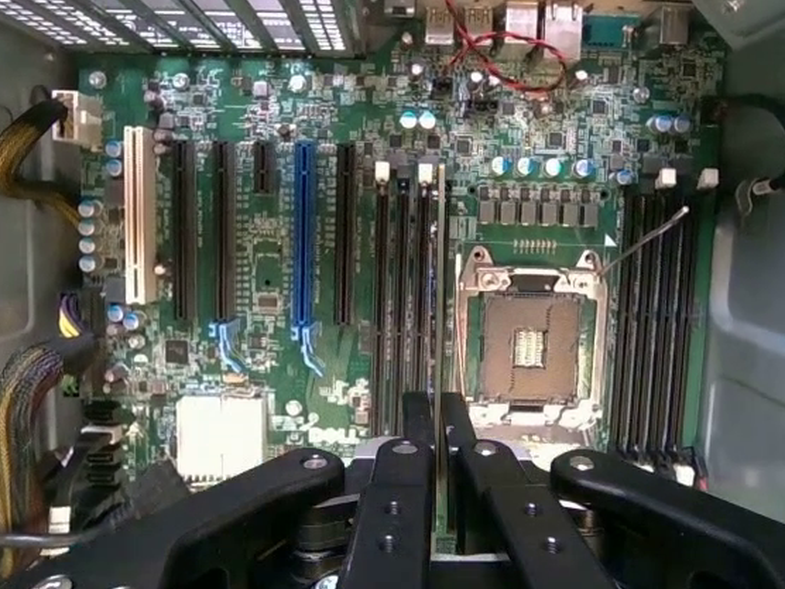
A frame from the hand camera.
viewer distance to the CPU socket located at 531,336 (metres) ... 0.284
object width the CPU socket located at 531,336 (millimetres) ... 77
